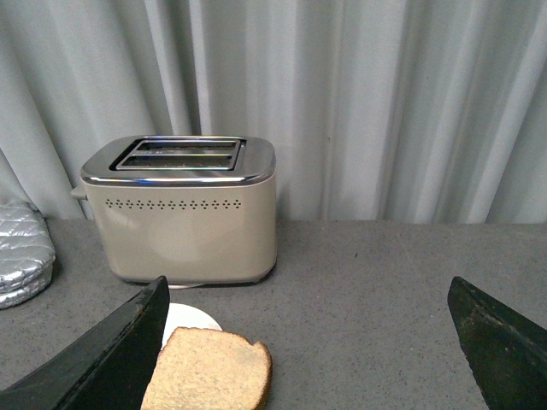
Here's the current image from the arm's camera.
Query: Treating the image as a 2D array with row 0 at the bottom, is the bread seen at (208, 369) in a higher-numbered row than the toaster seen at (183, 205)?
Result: no
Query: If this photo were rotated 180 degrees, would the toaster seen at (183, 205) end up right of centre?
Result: yes
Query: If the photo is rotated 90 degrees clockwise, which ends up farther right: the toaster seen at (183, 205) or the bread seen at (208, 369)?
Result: the toaster
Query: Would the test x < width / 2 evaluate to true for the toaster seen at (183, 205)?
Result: yes
